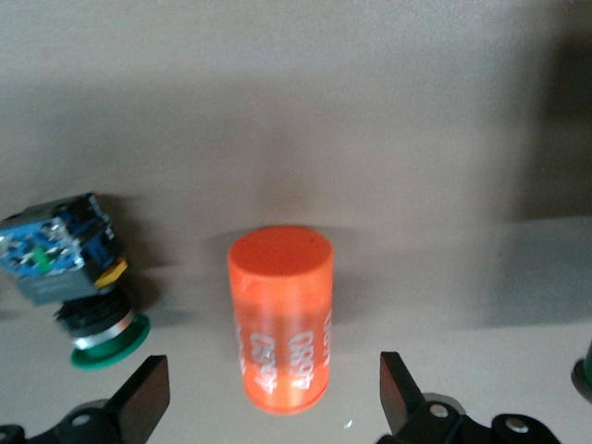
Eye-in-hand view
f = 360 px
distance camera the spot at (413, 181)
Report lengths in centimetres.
approx. 16.7 centimetres
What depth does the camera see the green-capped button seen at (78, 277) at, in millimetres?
approx. 153 millimetres
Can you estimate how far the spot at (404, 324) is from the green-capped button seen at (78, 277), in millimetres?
approx. 170 millimetres
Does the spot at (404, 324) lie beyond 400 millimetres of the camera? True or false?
false
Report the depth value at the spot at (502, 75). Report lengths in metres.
approx. 0.146 metres
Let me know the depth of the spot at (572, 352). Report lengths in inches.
approx. 8.7 inches
